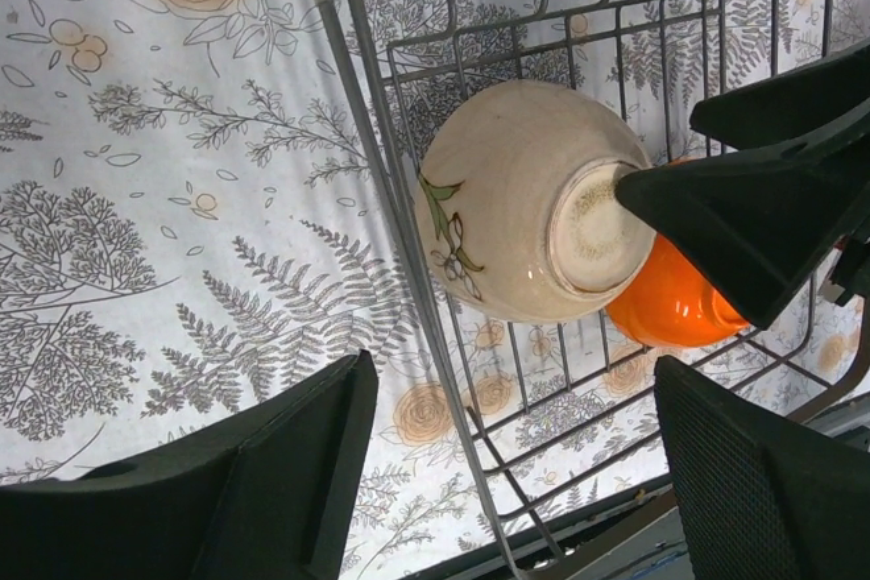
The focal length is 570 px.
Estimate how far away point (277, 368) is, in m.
0.274
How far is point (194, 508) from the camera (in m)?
0.067
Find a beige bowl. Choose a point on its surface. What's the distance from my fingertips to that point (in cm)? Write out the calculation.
Where the fingertips would meet: at (511, 361), depth ≈ 14.9 cm
Beige bowl: at (538, 247), depth ≈ 22.5 cm
Forward = object depth - fingertip depth = 22.5 - 14.9 = 7.6 cm
Right of the fingertips ≈ 1.0 cm
Down from the fingertips ≈ -3.5 cm
Distance = sqrt(forward^2 + right^2 + down^2) = sqrt(7.6^2 + 1.0^2 + (-3.5)^2) = 8.4 cm
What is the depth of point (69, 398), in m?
0.234
